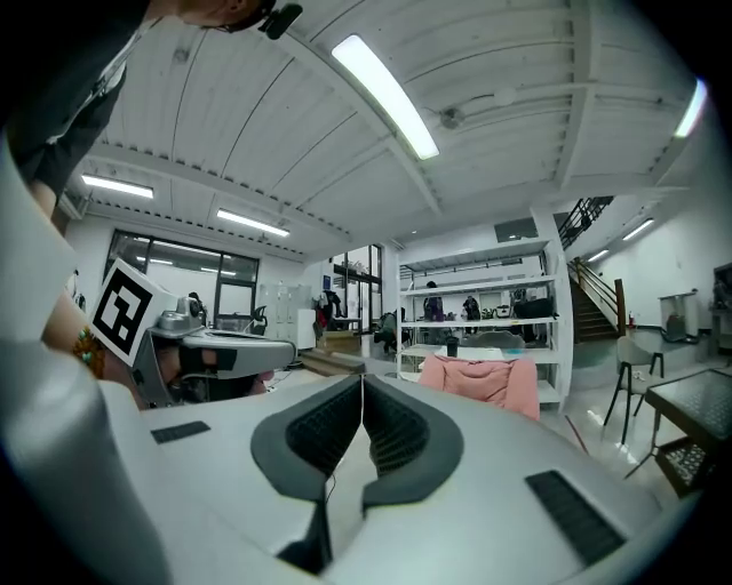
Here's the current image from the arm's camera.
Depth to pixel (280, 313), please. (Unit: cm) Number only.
397.2
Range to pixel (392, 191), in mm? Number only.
2401
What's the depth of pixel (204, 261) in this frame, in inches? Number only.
128.1
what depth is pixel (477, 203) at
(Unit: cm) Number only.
228.9
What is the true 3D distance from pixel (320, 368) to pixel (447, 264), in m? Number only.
3.045
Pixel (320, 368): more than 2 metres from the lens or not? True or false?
true
